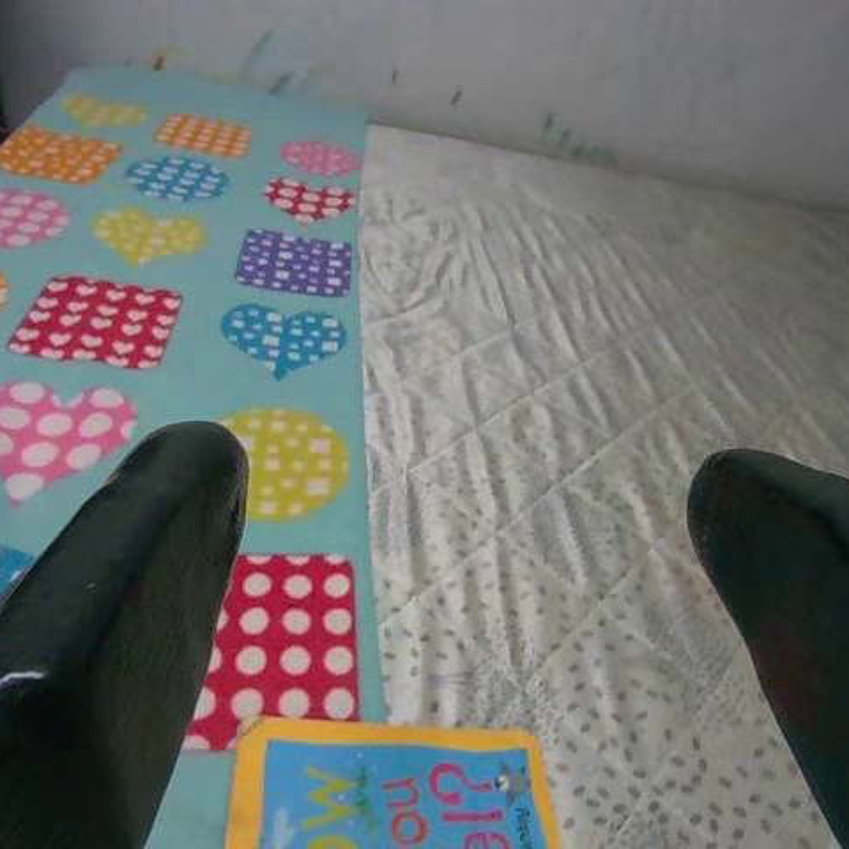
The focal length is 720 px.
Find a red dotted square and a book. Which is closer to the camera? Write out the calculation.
Red dotted square: pixel (285, 650), depth: about 47.2 cm
Book: pixel (317, 786), depth: about 40.4 cm
Comparison: 40.4 < 47.2
Answer: book
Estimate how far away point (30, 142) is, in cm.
93.8
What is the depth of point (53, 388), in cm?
61.9
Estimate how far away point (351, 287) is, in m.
0.849
